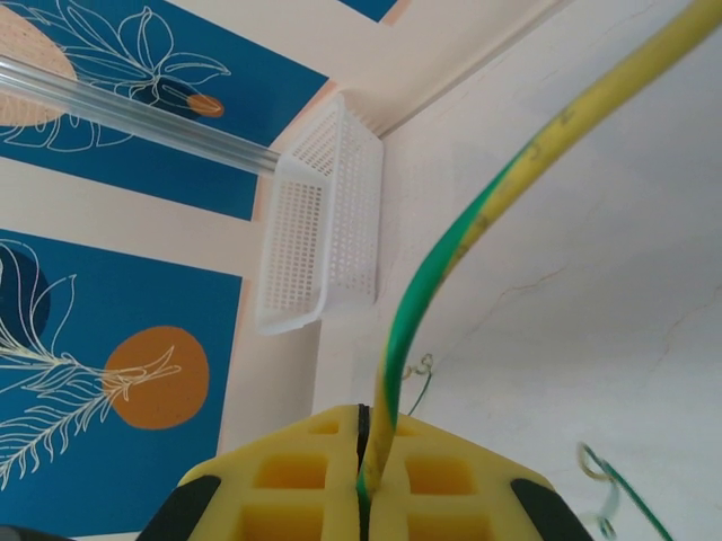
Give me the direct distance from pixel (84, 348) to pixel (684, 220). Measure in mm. 743
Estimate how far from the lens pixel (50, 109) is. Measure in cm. 68.8
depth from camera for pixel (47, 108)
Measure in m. 0.687
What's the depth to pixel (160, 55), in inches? 24.4
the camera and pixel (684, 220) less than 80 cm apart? Yes.
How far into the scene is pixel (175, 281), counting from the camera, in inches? 29.2
